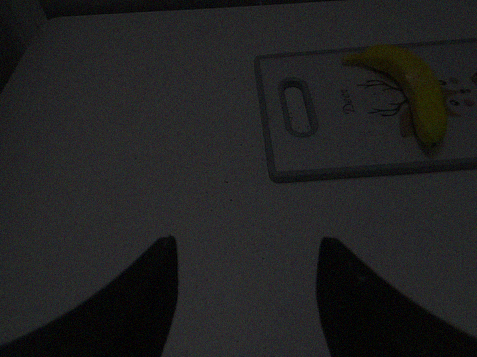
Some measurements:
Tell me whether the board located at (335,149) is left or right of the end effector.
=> right
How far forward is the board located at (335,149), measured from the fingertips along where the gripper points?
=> 30.4 cm
